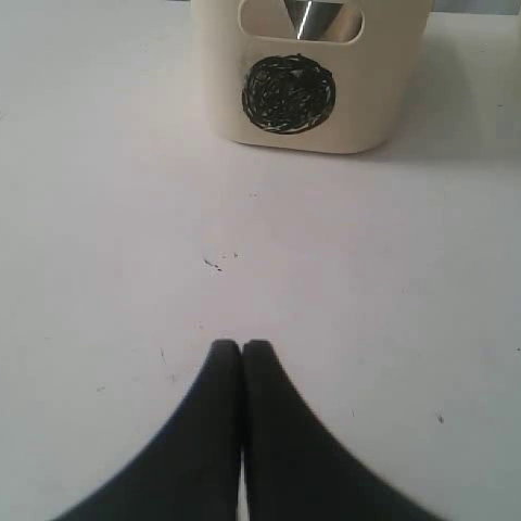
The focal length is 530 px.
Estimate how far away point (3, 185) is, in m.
0.393
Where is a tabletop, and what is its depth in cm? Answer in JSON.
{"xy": [40, 218], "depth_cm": 36.5}
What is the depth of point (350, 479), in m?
0.068
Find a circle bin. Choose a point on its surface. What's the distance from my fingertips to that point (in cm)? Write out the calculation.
Where the fingertips would meet: pixel (241, 378), depth ≈ 12.0 cm
Circle bin: pixel (306, 76), depth ≈ 36.8 cm
Forward = object depth - fingertip depth = 36.8 - 12.0 = 24.8 cm
Right of the fingertips ≈ 4.8 cm
Down from the fingertips ≈ -14.2 cm
Straight-line distance = √(forward² + right² + down²) = √(24.8² + 4.8² + (-14.2)²) = 29.0 cm
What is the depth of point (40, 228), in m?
0.357
